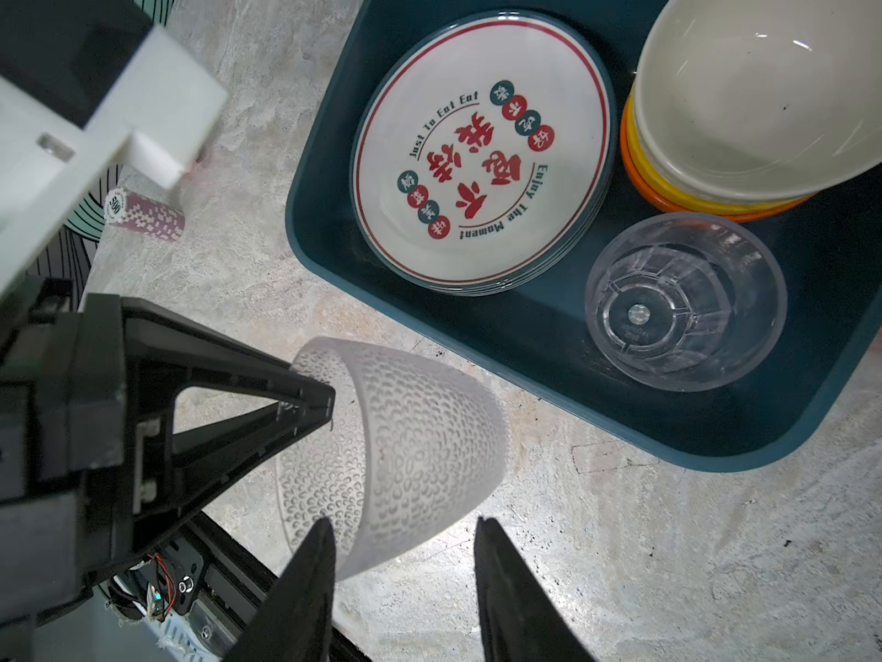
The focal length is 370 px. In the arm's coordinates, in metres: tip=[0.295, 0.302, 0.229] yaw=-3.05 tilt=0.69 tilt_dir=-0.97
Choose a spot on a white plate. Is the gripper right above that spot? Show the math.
White plate: pixel (478, 149)
Going straight down, the gripper lands at: (398, 538)
Offset right in the image ~ -0.007 m (measured parallel to the ground, though from here the point appears right of the landing spot)
Offset up in the image ~ 0.201 m
Image right, in the arm's axes = (cos(yaw), sin(yaw)) = (cos(-3.05), sin(-3.05)) = (-0.996, -0.091)
Image up, in the arm's axes = (-sin(yaw), cos(yaw)) = (0.091, -0.996)
Move = offset right * image right + offset up * image up = -0.007 * (-0.996, -0.091) + 0.201 * (0.091, -0.996) = (0.025, -0.200) m
Goal = tip + move = (0.295, 0.302) + (0.025, -0.200) = (0.320, 0.102) m
Length of the move = sqrt(0.025**2 + (-0.200)**2) = 0.202 m
Lined up (within 0.02 m)? 0.202 >= 0.02, so no
